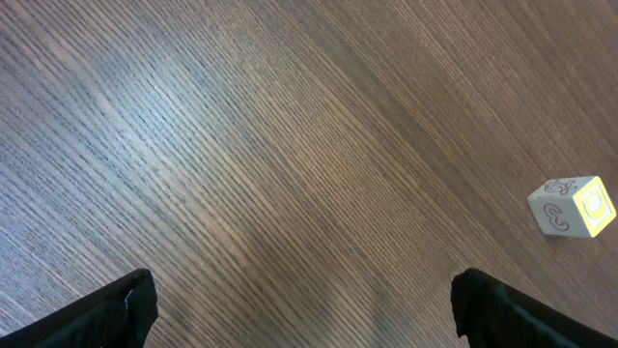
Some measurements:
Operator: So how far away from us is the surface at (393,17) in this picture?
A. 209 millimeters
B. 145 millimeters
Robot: A.
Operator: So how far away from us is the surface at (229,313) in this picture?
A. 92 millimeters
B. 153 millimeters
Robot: B.
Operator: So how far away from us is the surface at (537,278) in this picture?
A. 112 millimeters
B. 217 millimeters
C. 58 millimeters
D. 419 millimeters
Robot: B.
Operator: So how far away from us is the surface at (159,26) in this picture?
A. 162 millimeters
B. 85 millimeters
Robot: A.
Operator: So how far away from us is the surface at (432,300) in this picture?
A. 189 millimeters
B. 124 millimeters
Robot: A.
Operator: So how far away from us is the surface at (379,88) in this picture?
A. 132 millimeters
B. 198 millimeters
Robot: B.
